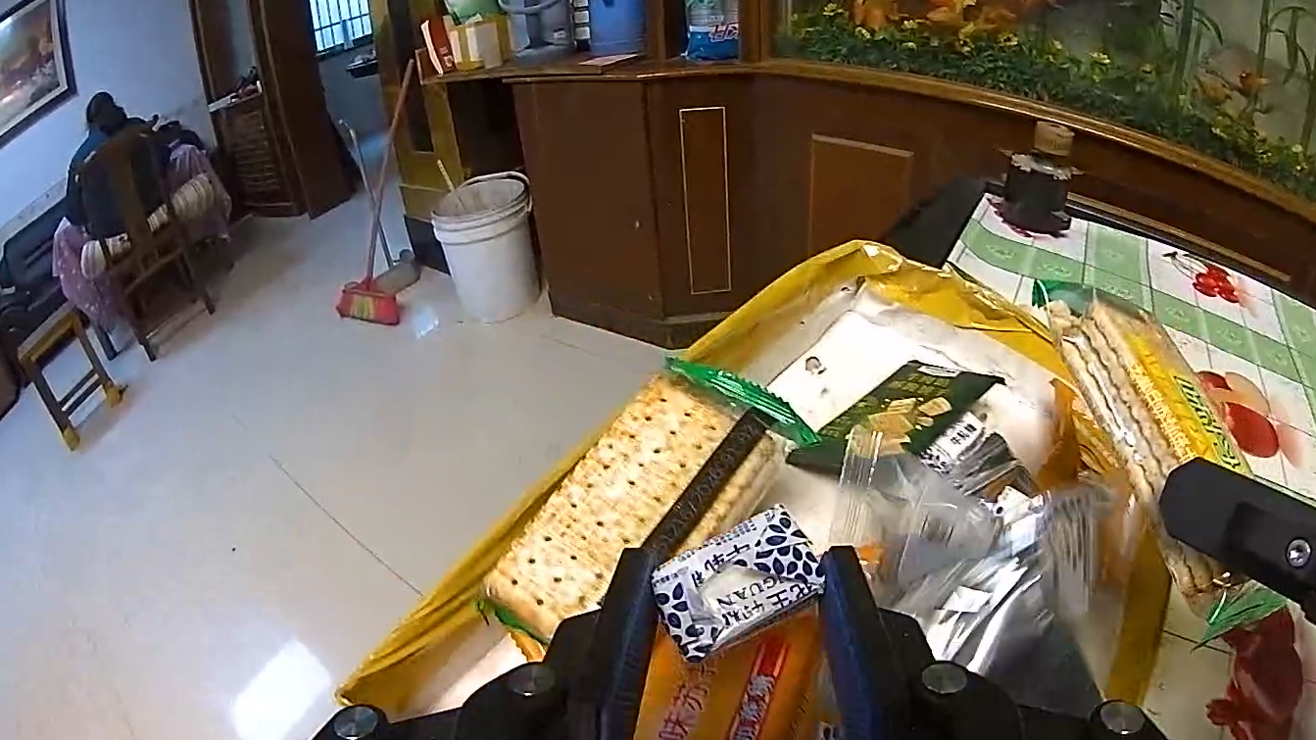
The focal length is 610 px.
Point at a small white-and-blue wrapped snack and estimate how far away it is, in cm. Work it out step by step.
Pixel: (736, 588)
Edges: (662, 623), (813, 545)
Size in pixels = sqrt((813 - 662)^2 + (623 - 545)^2) = 170 px
True size: about 3.3 cm
Distance from the camera = focal length * true size / size in pixels = 610 * 3.3 / 170 = 11.8 cm
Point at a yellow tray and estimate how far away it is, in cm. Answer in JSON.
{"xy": [412, 628], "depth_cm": 14.0}
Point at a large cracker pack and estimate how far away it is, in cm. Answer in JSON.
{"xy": [619, 490], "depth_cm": 16.7}
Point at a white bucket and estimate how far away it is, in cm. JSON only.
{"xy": [481, 246], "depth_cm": 158.7}
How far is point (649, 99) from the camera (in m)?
1.183
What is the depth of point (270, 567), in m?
1.061
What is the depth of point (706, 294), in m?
1.531
